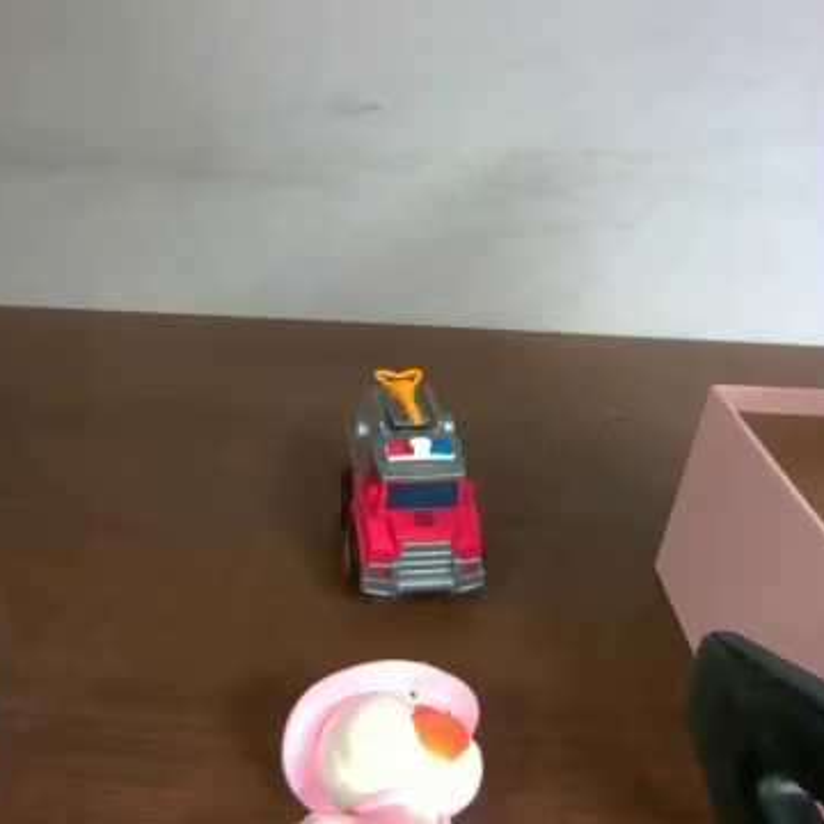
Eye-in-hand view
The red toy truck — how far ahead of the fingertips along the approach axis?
Along the tool axis, the red toy truck sits beyond the tool tip by 8.1 inches.
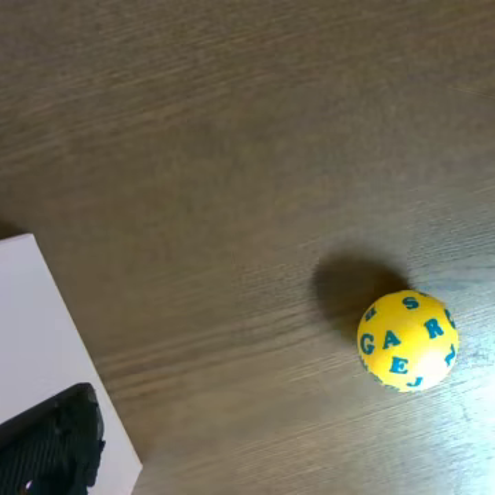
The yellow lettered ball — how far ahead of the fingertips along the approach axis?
Along the tool axis, the yellow lettered ball sits beyond the tool tip by 5.8 inches.
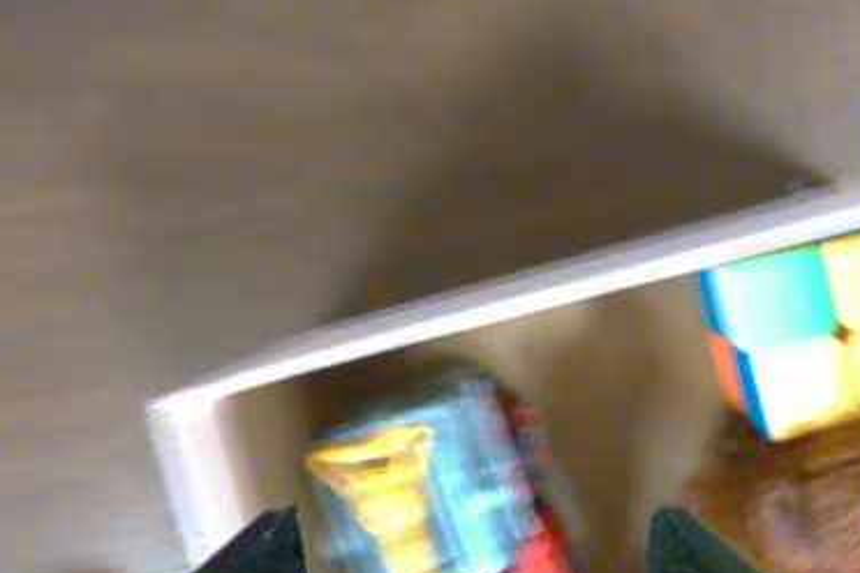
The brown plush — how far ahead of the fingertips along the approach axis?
Along the tool axis, the brown plush sits beyond the tool tip by 3.0 inches.
